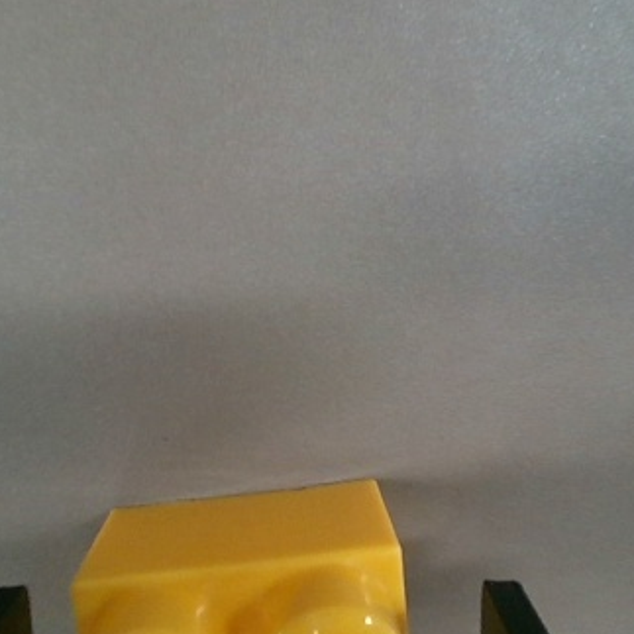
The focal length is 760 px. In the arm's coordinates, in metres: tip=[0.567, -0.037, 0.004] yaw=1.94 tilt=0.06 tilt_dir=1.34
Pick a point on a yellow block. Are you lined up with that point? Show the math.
Yellow block: at (244, 629)
Going straight down, the gripper lands at: (260, 598)
Gap right in the picture ≈ -0.003 m
Gap up in the picture ≈ 0.006 m (as if seen from straight overhead; perspective puts the point's pixel below the landing spot)
Picture right, in the arm's axes = (cos(yaw), sin(yaw)) = (cos(1.94), sin(1.94)) = (-0.361, 0.933)
Picture up, in the arm's axes = (-sin(yaw), cos(yaw)) = (-0.933, -0.361)
Move = gap right · picture right + gap up · picture up = -0.003 · (-0.361, 0.933) + 0.006 · (-0.933, -0.361) = (-0.005, -0.005) m
Target = tip + move = (0.567, -0.037) + (-0.005, -0.005) = (0.562, -0.042) m
Distance to move = √((-0.005)² + (-0.005)²) = 0.007 m
Lined up (within 0.02 m)? 0.007 < 0.02, so yes
